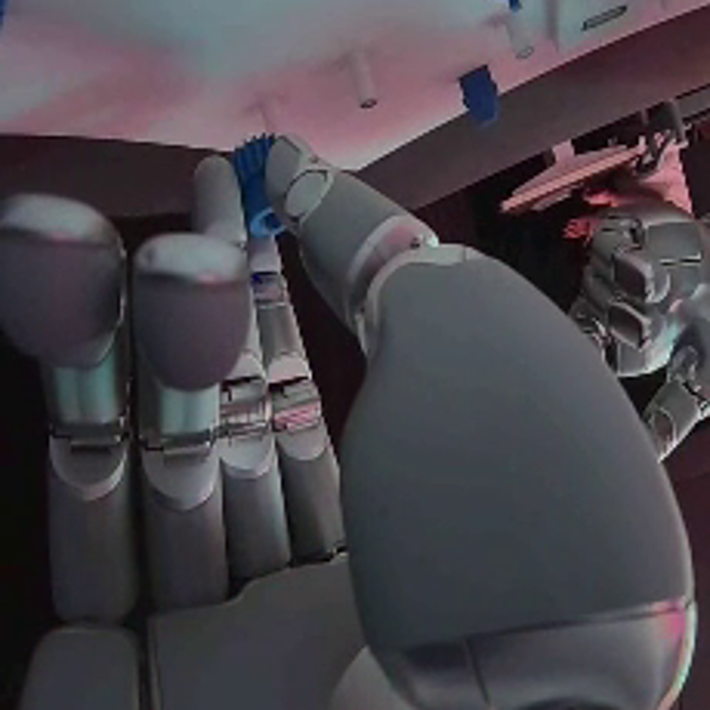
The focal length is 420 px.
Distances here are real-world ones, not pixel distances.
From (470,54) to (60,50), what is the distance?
184mm

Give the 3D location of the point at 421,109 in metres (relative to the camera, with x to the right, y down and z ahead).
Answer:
(0.042, -0.124, 0.244)

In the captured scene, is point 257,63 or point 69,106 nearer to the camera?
point 69,106

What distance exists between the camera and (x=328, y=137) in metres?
0.235

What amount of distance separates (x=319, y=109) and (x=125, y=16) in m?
0.118

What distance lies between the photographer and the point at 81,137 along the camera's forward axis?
0.420 ft

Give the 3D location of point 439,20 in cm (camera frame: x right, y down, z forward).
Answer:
(3.6, -11.1, 15.0)

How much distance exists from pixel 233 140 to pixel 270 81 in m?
0.044

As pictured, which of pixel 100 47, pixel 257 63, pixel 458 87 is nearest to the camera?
pixel 100 47

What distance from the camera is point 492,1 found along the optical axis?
14.6 centimetres

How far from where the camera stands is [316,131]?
0.217m

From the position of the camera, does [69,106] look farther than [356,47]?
No

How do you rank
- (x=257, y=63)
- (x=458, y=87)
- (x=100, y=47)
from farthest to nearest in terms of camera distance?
1. (x=458, y=87)
2. (x=257, y=63)
3. (x=100, y=47)

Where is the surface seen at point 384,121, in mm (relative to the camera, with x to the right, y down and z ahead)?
(18, -116, 242)

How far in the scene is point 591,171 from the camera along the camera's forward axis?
4.170 ft

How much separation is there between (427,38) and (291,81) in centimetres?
6.2

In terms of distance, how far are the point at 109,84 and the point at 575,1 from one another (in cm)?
19.0

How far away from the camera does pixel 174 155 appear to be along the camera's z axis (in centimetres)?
18.2

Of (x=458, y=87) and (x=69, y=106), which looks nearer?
(x=69, y=106)

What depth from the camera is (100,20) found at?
8.2 cm

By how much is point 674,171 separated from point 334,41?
1677mm

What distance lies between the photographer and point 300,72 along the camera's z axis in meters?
0.153

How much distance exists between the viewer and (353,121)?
0.225 meters
